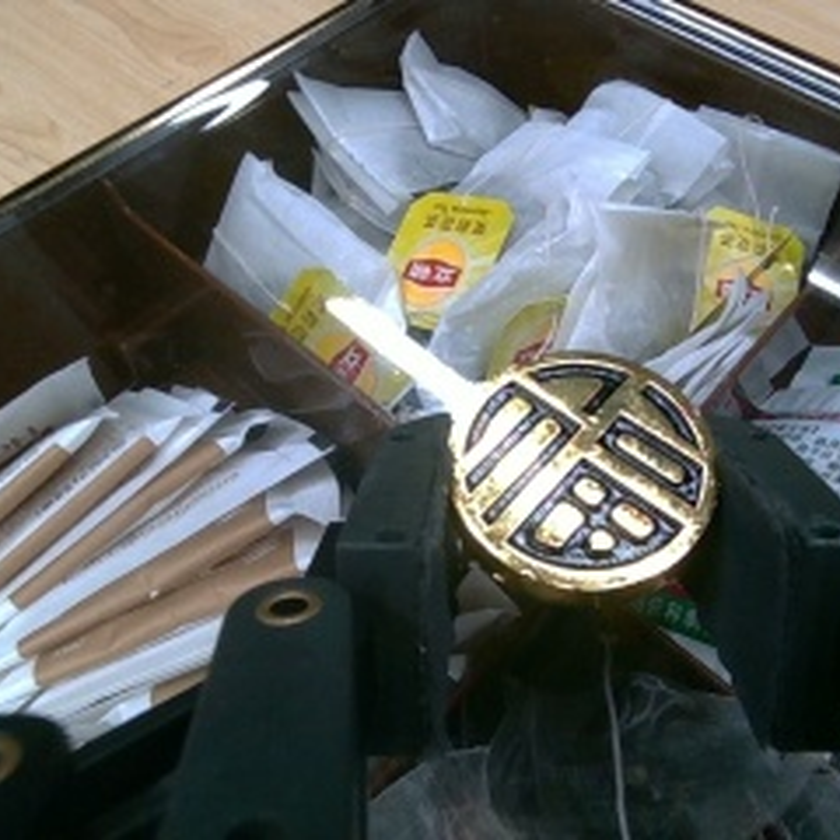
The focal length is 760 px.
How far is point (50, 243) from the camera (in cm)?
15.2
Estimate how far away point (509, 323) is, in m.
0.141
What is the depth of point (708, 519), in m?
0.087
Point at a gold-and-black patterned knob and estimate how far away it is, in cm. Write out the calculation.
Position in the image: (582, 446)
Opposite edges: (456, 477), (712, 477)
Span in the image = 712 - 456 = 256 px
True span ~ 3.0 cm
Depth = focal length * true span / span in the image = 760 * 3.0 / 256 = 8.9 cm
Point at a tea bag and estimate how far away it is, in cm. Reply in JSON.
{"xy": [467, 113], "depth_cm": 18.8}
